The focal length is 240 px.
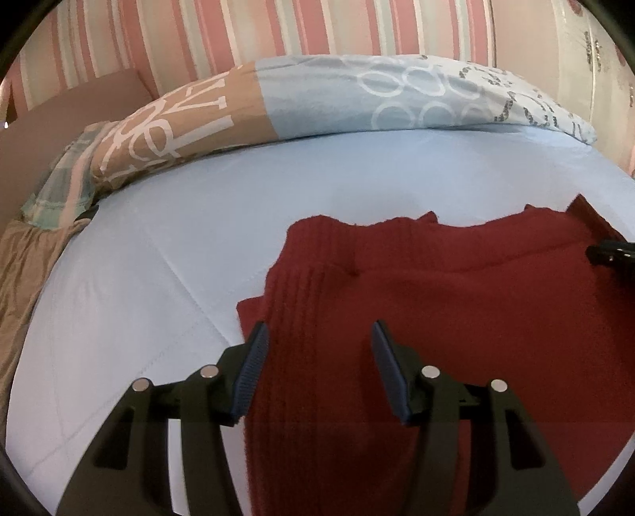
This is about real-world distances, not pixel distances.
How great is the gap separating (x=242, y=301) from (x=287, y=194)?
175mm

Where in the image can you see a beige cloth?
(24, 270)

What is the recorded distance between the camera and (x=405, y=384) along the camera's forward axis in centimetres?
7.2

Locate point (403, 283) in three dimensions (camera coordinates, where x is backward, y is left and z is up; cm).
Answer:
(-15.2, -5.5, -1.4)

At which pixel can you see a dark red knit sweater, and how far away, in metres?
[457,302], 0.137 metres

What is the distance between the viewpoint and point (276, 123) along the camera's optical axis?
41.2cm

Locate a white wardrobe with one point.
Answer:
(595, 79)

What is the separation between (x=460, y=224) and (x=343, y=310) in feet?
0.542

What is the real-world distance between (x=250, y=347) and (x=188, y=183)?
1.325 ft

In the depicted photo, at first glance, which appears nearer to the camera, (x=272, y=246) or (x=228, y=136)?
(x=272, y=246)

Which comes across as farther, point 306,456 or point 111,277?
point 111,277

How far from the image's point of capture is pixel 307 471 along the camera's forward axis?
83 millimetres

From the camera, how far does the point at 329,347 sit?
0.421 feet

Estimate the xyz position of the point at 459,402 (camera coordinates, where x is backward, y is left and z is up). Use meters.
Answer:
(-0.064, -0.049, -0.049)

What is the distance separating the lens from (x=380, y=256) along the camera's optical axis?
173 millimetres

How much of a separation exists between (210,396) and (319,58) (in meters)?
0.591

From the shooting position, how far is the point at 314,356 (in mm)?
125

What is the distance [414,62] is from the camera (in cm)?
38.7

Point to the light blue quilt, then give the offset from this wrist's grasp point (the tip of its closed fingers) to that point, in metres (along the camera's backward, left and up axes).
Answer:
(159, 278), offset (-0.102, 0.178, 0.016)

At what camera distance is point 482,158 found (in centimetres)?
31.5

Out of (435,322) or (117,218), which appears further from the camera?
(117,218)
